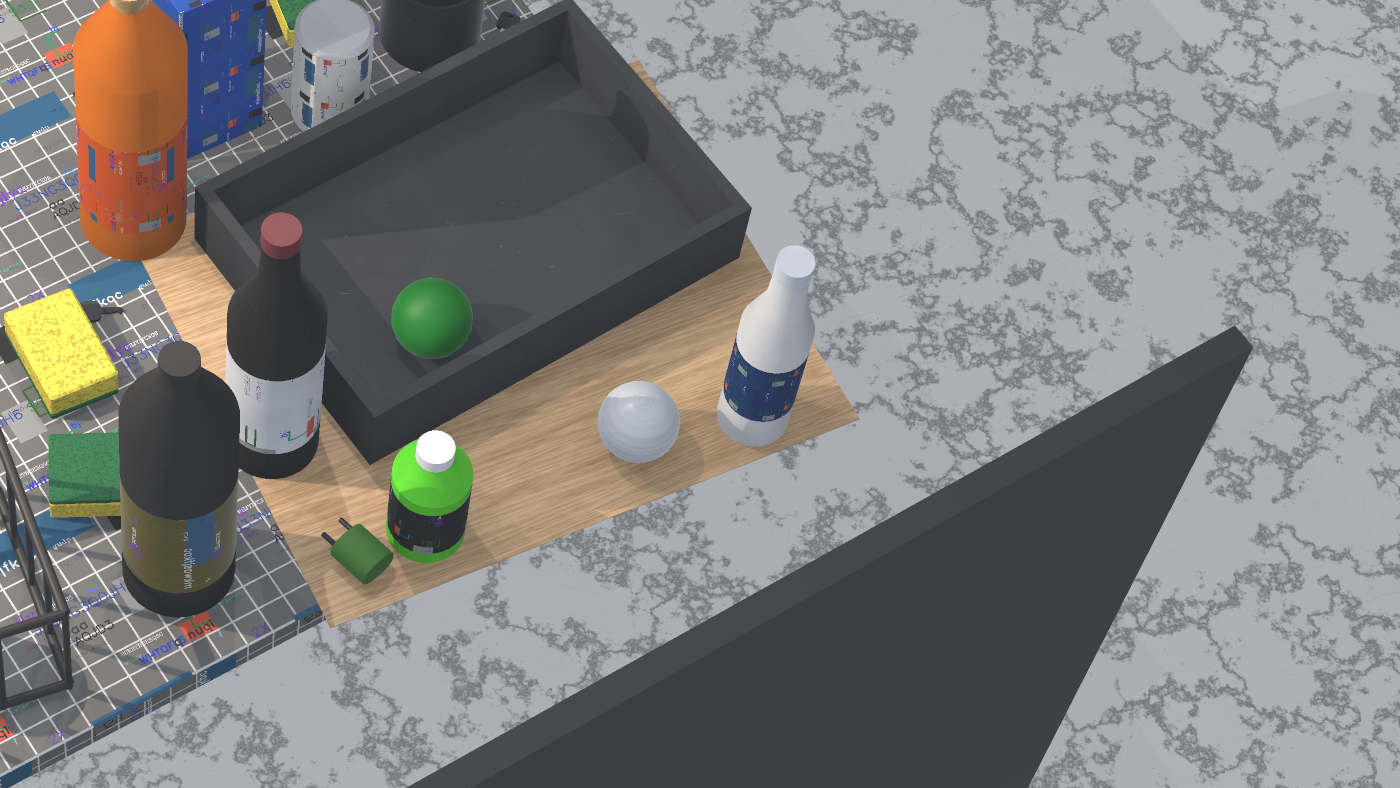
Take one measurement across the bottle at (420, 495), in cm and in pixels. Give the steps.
Physical size ≈ 6.2 cm
Edge pixels: (390, 491), (469, 502)
Size in pixels = √((469 - 390)² + (502 - 491)²) = 80 px
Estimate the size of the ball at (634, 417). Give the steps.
Physical size ≈ 6.6 cm
Edge pixels: (610, 393), (667, 450)
Size in pixels = √((667 - 610)² + (450 - 393)²) = 81 px
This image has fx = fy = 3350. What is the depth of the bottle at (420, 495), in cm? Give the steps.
Distance from the camera = focal length · physical size / size in pixels = 3350 · 6.2 / 80 = 259.6 cm
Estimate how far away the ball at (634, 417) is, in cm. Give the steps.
Distance from the camera = focal length · physical size / size in pixels = 3350 · 6.6 / 81 = 273.0 cm
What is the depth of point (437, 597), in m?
3.454
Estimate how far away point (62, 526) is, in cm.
264.0
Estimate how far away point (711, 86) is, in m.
3.846
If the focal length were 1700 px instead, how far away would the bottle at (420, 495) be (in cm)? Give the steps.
Distance from the camera = focal length · physical size / size in pixels = 1700 · 6.2 / 80 = 131.8 cm
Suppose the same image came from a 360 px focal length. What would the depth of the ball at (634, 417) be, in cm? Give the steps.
Distance from the camera = focal length · physical size / size in pixels = 360 · 6.6 / 81 = 29.3 cm
